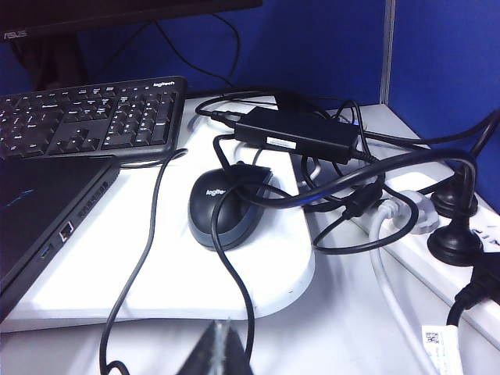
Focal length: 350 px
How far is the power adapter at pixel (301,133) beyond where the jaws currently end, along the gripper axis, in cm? ~29.0 cm
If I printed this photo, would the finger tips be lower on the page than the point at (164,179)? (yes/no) Yes
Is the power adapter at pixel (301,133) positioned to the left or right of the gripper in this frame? Right
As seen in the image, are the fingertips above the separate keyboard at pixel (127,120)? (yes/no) No
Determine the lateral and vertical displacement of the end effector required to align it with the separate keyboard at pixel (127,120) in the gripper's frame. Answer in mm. 153 mm to the left / 78 mm down
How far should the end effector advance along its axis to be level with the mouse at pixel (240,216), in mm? ~143 mm
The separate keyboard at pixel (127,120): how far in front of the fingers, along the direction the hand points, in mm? ~348 mm
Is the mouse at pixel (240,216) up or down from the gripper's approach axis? Down
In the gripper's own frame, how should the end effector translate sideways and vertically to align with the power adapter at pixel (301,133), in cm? 5.3 cm to the right / 6.7 cm down
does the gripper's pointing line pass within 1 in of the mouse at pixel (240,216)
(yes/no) No
